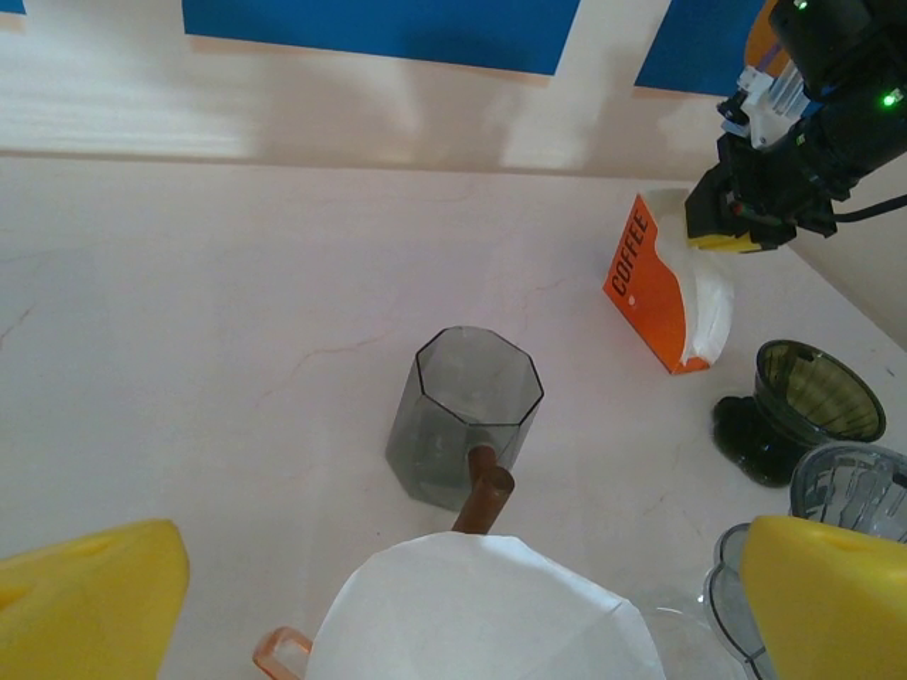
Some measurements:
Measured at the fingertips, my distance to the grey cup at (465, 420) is 9.0 inches.
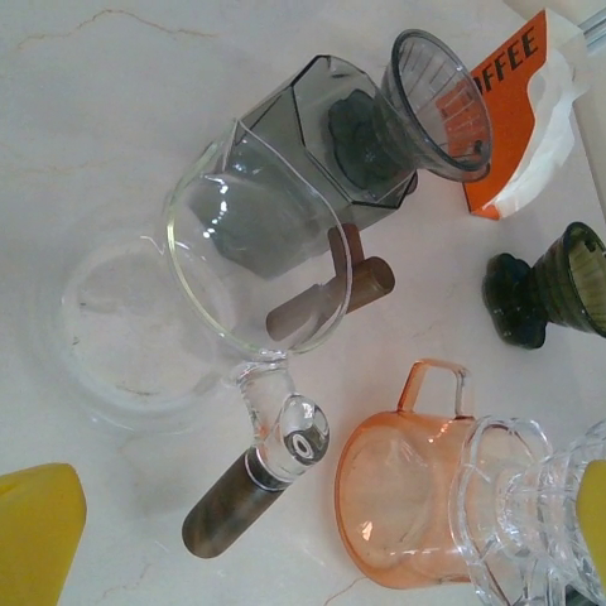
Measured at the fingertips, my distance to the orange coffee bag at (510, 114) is 16.9 inches.
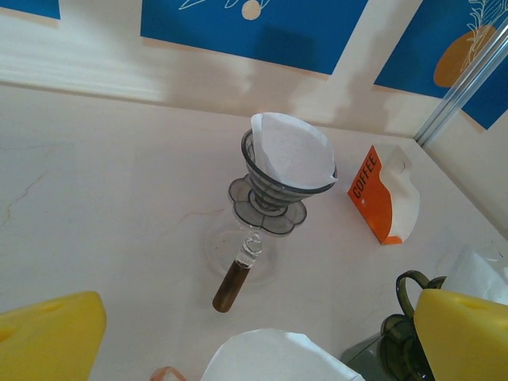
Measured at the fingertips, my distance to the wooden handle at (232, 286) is 9.9 inches.
